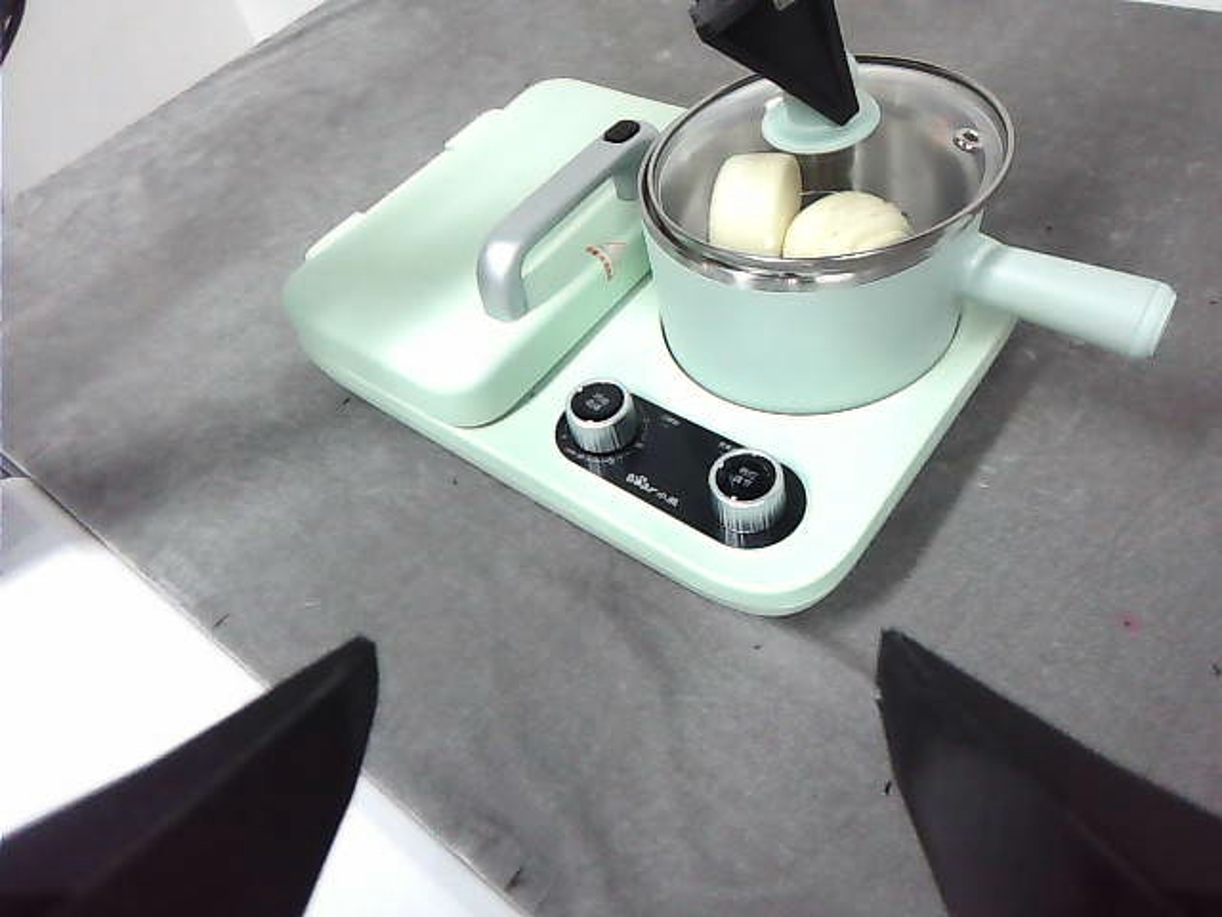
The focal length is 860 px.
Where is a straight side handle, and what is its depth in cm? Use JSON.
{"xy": [1070, 295], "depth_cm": 35.3}
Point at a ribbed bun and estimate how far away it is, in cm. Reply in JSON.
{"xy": [850, 224], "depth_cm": 39.0}
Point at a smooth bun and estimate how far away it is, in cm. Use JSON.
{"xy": [755, 201], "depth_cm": 41.3}
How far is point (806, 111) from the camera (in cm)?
36.3
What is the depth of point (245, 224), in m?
0.701
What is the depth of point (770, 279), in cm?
35.8
